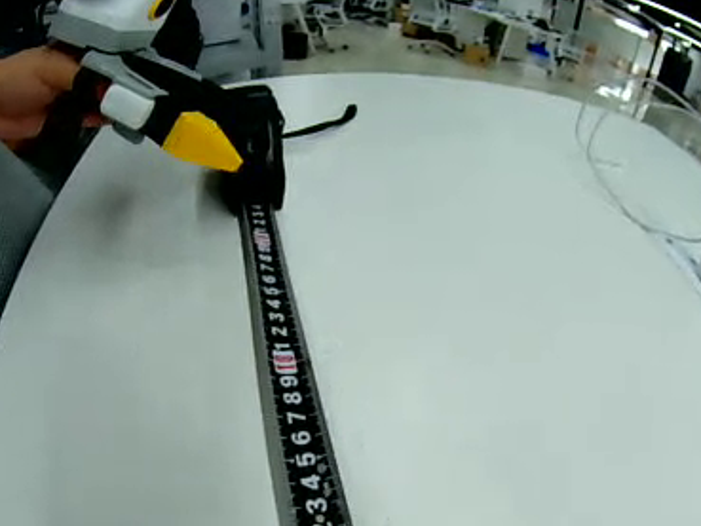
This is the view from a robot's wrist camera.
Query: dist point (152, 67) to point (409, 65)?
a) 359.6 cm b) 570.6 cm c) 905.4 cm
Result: a)
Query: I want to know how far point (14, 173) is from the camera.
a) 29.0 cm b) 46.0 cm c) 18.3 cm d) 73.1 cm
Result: a)
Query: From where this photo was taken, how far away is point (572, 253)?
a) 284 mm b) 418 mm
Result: a)
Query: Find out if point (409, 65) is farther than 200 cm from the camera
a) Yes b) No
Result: a)
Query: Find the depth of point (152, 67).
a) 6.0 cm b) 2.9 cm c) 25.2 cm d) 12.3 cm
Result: c)
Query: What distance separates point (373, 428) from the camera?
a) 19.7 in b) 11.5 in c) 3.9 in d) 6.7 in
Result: d)
